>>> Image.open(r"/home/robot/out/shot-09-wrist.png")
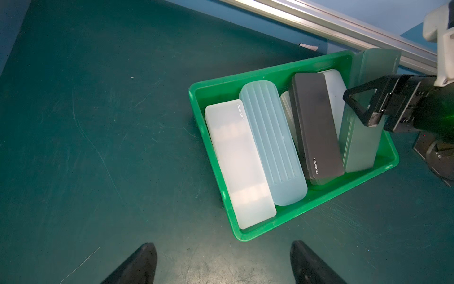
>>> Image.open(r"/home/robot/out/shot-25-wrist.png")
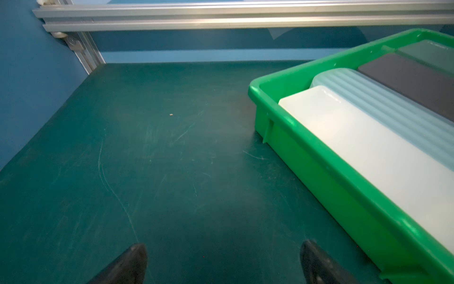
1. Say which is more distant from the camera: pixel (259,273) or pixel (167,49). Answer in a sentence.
Between pixel (259,273) and pixel (167,49), the greater distance from the camera belongs to pixel (167,49).
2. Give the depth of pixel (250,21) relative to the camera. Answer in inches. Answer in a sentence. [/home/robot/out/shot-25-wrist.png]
The estimated depth of pixel (250,21) from the camera is 11.8 in.
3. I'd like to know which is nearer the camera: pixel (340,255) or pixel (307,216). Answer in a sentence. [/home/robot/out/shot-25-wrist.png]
The nearer to the camera, of pixel (340,255) and pixel (307,216), is pixel (340,255).
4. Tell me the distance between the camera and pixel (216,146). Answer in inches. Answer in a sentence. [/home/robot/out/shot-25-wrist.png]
From the look of it, pixel (216,146) is 8.1 in from the camera.
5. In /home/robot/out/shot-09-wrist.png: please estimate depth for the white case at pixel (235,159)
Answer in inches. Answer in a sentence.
Measured from the camera, the white case at pixel (235,159) is 10.1 in away.
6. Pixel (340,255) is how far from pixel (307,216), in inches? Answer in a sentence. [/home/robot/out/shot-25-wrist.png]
Measured in 3D, the distance from pixel (307,216) to pixel (340,255) is 1.3 in.
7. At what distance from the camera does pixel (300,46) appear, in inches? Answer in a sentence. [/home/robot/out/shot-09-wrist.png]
The z-distance from the camera to pixel (300,46) is 15.2 in.
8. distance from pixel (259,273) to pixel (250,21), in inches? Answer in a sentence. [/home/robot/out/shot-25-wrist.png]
The Euclidean distance from pixel (259,273) to pixel (250,21) measures 14.3 in.
